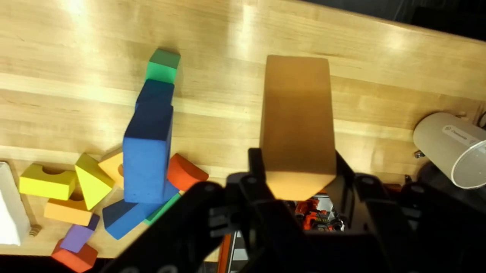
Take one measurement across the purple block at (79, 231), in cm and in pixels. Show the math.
Real size ≈ 4.0 cm
Edges: (72, 226), (89, 238)
Size in the image = √((89 − 72)² + (238 − 226)²) = 21 px
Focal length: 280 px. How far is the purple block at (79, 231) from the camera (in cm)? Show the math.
Distance from the camera = focal length × real size ÷ size in the image = 280 × 4.0 ÷ 21 = 53.3 cm
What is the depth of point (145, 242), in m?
0.087
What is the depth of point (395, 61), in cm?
47.5
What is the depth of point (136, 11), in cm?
38.7
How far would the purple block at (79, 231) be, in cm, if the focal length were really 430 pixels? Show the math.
Distance from the camera = focal length × real size ÷ size in the image = 430 × 4.0 ÷ 21 = 81.9 cm
